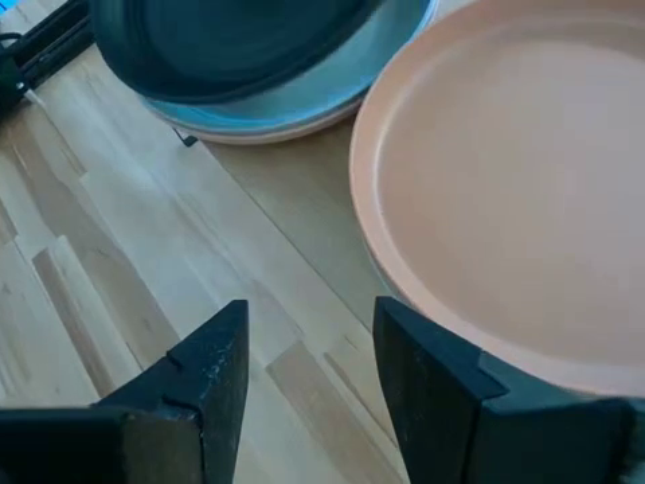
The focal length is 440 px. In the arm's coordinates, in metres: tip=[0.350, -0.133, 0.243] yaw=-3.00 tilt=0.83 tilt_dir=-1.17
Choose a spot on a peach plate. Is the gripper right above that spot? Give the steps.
Peach plate: pixel (544, 175)
Spot straight below the gripper: (374, 402)
Error right in the image ≈ 0.092 m
Error up in the image ≈ 0.080 m
Image right, in the arm's axes = (cos(yaw), sin(yaw)) = (cos(-3.00), sin(-3.00)) = (-0.990, -0.141)
Image up, in the arm's axes = (-sin(yaw), cos(yaw)) = (0.141, -0.990)
Move = error right × image right + error up × image up = 0.092 × (-0.990, -0.141) + 0.080 × (0.141, -0.990) = (-0.080, -0.092) m
Goal = tip + move = (0.350, -0.133) + (-0.080, -0.092) = (0.270, -0.225) m
Length of the move = √((-0.080)² + (-0.092)²) = 0.122 m
Lined up (within 0.02 m)? 0.122 ≥ 0.02, so no
